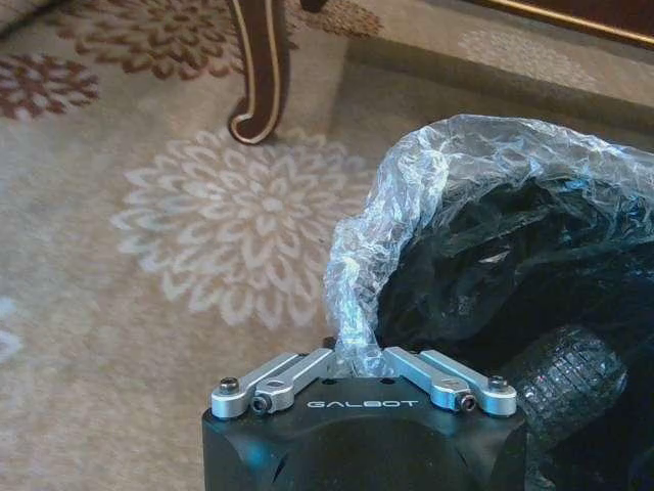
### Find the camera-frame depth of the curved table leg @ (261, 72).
25.6 in.

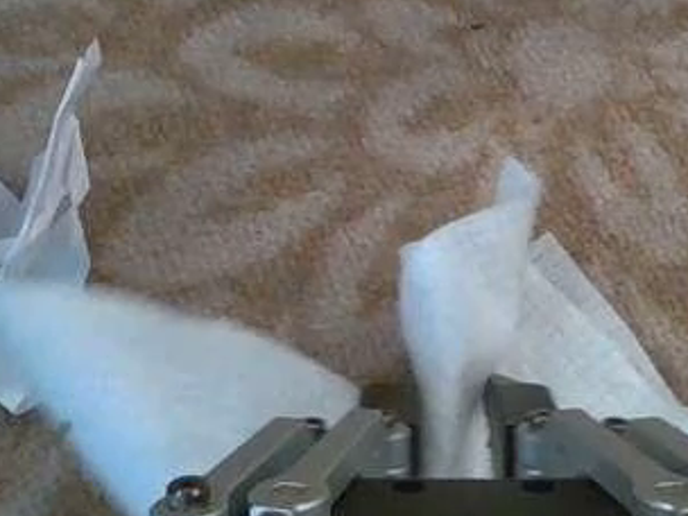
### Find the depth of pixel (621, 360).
9.3 in.

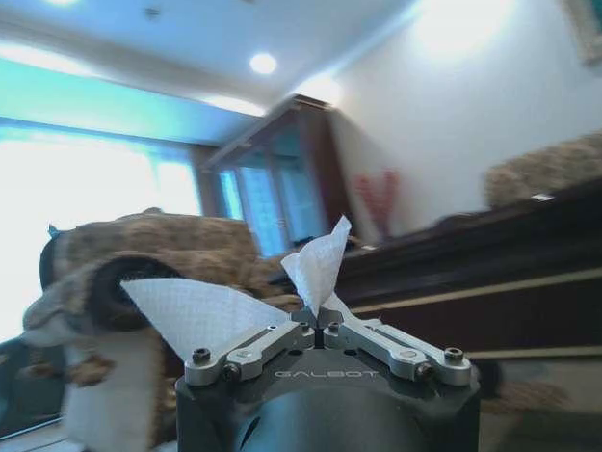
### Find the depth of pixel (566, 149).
81.7 in.

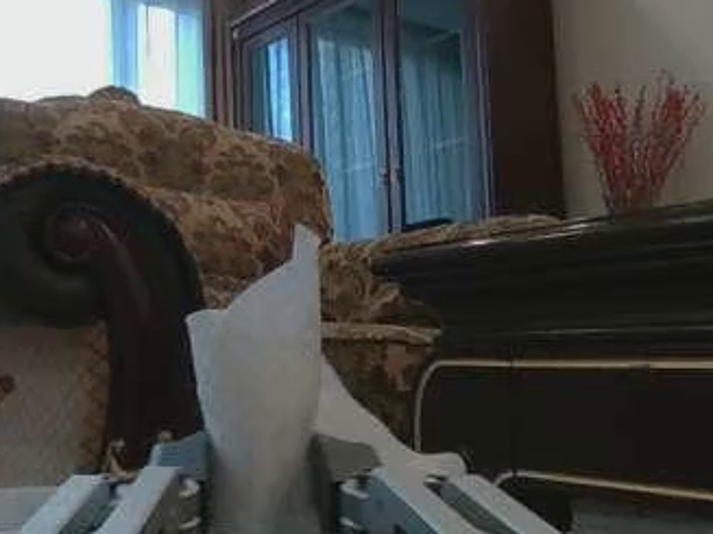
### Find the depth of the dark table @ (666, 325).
26.1 in.

